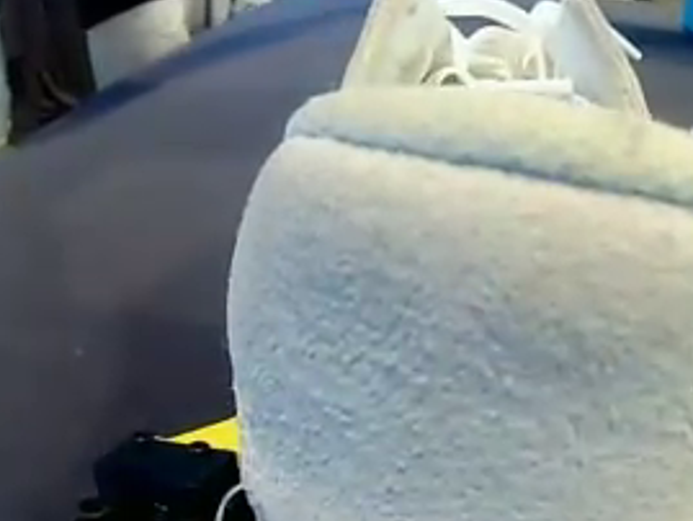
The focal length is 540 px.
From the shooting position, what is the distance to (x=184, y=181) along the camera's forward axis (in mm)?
306

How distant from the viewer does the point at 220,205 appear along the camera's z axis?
27.7 centimetres

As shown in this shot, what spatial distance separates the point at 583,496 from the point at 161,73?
559 millimetres

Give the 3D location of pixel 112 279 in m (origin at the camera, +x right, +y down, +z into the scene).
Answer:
(-0.109, 0.011, 0.234)

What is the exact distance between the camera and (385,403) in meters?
0.056

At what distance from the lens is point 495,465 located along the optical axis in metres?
0.053

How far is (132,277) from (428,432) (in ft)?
0.682

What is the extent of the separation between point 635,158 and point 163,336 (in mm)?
186

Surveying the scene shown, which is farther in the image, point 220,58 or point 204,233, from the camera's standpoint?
point 220,58

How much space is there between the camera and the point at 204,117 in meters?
0.393

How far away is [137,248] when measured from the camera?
0.253 metres

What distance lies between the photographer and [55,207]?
0.986 feet

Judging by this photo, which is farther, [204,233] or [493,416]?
[204,233]

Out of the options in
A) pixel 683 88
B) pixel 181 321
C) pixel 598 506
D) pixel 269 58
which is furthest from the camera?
pixel 269 58

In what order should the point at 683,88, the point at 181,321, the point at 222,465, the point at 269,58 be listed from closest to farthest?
the point at 222,465 < the point at 181,321 < the point at 683,88 < the point at 269,58

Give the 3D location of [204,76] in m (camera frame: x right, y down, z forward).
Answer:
(-0.142, -0.169, 0.486)

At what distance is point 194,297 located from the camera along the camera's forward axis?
0.218 metres

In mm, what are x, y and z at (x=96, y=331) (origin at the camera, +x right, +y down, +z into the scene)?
(-104, 30, 206)

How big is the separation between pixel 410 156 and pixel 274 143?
0.294 meters

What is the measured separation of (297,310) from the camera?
2.33 inches

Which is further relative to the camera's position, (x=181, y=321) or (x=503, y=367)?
(x=181, y=321)

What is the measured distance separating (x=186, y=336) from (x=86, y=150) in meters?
0.241

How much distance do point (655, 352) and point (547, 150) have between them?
0.023 meters
